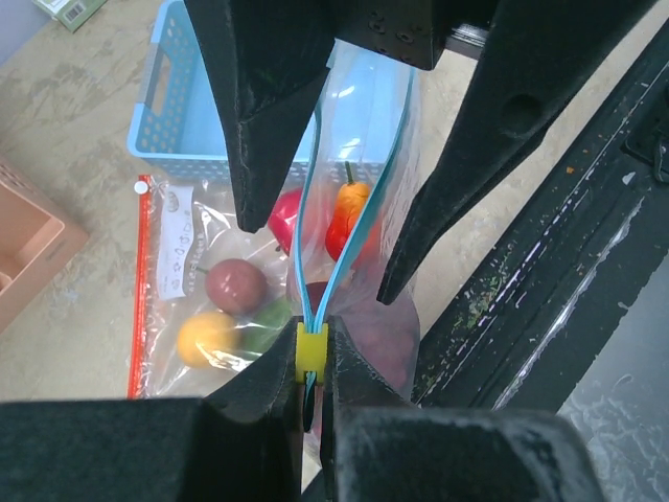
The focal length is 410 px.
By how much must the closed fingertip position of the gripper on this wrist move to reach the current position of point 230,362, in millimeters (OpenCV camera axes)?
(-101, 82, 255)

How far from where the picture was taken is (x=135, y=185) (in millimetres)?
485

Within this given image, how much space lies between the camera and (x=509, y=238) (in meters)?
0.456

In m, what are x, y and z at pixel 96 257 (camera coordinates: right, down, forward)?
(-0.298, 0.004, 0.493)

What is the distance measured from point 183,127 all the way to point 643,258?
0.556 metres

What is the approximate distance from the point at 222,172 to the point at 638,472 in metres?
0.514

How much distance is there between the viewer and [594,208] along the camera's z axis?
450 millimetres

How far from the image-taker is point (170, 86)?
0.490 metres

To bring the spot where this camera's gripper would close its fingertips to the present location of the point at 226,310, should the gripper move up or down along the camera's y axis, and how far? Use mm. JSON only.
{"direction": "down", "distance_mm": 32}

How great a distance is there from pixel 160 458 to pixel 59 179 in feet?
2.037

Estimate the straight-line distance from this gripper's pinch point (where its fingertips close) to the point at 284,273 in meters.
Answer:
0.311

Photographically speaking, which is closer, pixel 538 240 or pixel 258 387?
pixel 258 387

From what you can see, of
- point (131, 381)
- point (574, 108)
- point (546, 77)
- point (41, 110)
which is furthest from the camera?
point (41, 110)

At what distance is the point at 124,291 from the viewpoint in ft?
1.571

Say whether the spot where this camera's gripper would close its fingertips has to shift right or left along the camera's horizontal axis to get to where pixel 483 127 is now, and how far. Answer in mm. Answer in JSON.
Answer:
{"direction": "right", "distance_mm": 39}

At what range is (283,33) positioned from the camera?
0.114 metres

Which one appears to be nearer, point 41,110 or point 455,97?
point 455,97

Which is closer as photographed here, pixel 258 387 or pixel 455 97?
pixel 258 387

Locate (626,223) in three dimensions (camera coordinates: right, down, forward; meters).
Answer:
(0.314, -0.034, 0.439)

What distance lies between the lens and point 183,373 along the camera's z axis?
1.444 feet

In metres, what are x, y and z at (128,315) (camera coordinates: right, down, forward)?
(-0.247, 0.071, 0.471)

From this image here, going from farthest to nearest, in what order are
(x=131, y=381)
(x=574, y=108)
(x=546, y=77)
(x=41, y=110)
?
(x=41, y=110)
(x=574, y=108)
(x=131, y=381)
(x=546, y=77)

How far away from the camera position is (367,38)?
0.451ft

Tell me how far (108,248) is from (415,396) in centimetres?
40.2

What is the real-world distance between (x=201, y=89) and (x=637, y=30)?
562 millimetres

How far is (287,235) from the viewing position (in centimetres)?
40.4

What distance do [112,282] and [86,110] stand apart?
0.253m
